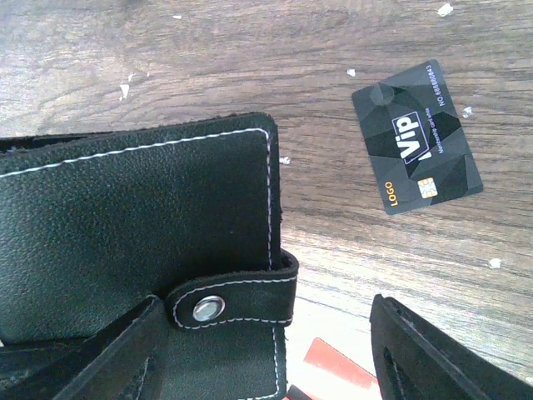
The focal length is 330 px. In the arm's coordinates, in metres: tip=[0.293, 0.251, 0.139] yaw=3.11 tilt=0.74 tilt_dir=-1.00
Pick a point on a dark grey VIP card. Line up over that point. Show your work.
Dark grey VIP card: at (419, 150)
Going straight down, the gripper lands at: (271, 317)
Gap right in the image ≈ 0.040 m
Gap up in the image ≈ 0.079 m
Image right, in the arm's axes = (cos(yaw), sin(yaw)) = (cos(3.11), sin(3.11)) = (-1.000, 0.032)
Image up, in the arm's axes = (-sin(yaw), cos(yaw)) = (-0.032, -1.000)
Move = gap right × image right + gap up × image up = 0.040 × (-1.000, 0.032) + 0.079 × (-0.032, -1.000) = (-0.043, -0.078) m
Target = tip + move = (0.293, 0.251) + (-0.043, -0.078) = (0.250, 0.173) m
Length of the move = √((-0.043)² + (-0.078)²) = 0.089 m
Already lined up (within 0.02 m)? 0.089 ≥ 0.02, so no
